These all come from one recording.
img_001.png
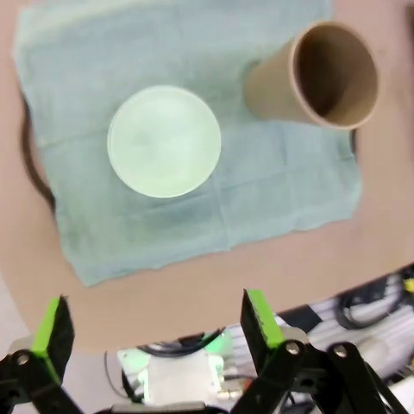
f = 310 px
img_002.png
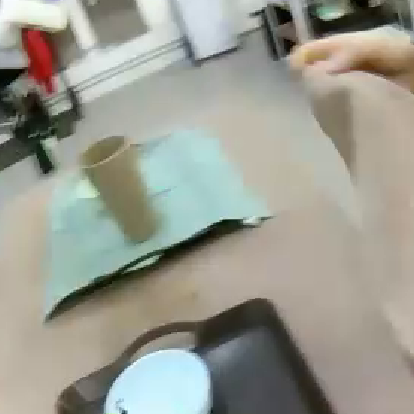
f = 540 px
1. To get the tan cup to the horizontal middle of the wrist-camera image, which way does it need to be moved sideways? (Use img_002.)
Right
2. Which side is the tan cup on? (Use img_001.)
Right
